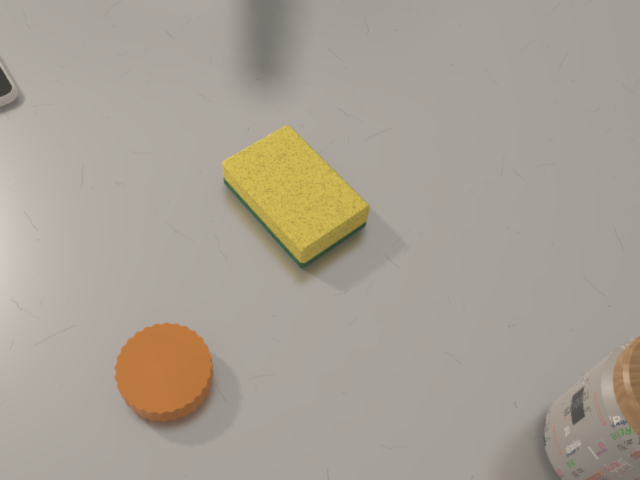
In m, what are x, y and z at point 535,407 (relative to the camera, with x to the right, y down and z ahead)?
(0.135, 0.105, 0.425)

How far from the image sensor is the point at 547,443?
40.2 centimetres

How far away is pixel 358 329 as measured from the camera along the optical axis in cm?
44.4

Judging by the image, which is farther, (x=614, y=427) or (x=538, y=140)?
(x=538, y=140)

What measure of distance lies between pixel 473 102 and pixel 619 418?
0.304 meters

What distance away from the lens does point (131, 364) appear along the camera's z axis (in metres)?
0.403

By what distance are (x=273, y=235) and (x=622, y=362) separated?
23.7cm

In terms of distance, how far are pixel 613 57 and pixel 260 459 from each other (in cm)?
46.0

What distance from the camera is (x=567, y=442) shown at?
377 millimetres

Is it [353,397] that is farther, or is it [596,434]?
[353,397]

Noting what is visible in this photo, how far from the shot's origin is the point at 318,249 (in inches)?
17.97

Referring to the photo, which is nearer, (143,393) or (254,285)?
(143,393)

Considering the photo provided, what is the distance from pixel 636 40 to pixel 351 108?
0.919 feet

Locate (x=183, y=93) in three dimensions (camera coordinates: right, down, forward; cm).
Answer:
(-10.9, -11.7, 54.0)

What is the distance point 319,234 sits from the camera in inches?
17.74

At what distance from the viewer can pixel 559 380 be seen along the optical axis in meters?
0.435

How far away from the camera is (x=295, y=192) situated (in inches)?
18.38
